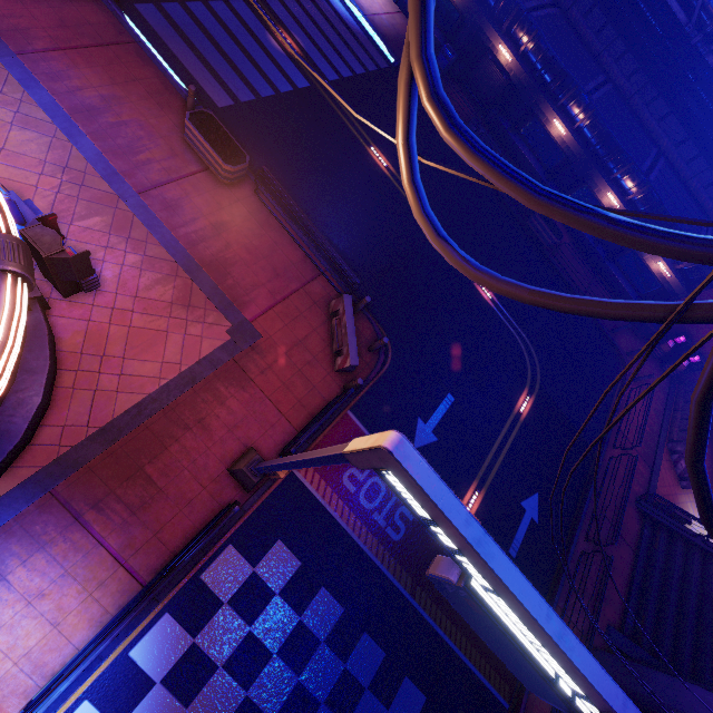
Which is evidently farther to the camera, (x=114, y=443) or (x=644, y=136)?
(x=644, y=136)

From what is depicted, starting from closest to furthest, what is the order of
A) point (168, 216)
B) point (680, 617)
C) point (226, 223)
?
1. point (168, 216)
2. point (226, 223)
3. point (680, 617)

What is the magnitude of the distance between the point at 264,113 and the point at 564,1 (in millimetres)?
15770

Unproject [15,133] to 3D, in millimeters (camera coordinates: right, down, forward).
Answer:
(-9174, -6001, 9578)

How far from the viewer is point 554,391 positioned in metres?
17.5

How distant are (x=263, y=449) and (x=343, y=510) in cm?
313

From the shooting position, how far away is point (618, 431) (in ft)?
60.8

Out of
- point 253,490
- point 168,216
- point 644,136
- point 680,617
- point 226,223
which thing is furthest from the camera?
point 644,136

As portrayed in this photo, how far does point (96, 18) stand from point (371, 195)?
1083cm

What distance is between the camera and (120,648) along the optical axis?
7676 millimetres

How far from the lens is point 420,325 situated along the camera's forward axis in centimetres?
1464

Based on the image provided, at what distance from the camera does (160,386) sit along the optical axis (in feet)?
30.7

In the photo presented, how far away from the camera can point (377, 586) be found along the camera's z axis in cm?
1062

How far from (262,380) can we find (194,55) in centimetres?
1282

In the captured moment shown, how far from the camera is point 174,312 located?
33.1ft

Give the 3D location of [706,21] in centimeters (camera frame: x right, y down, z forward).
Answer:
(1397, -1334, 1421)

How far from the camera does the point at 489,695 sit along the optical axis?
1122 centimetres

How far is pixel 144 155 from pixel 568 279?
21680 mm

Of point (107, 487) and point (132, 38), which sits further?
point (132, 38)

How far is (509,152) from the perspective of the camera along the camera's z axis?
2230 cm

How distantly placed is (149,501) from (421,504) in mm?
7539

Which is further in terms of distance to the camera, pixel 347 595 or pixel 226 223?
pixel 226 223

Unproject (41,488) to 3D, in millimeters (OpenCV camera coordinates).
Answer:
(-6797, 2851, 7699)
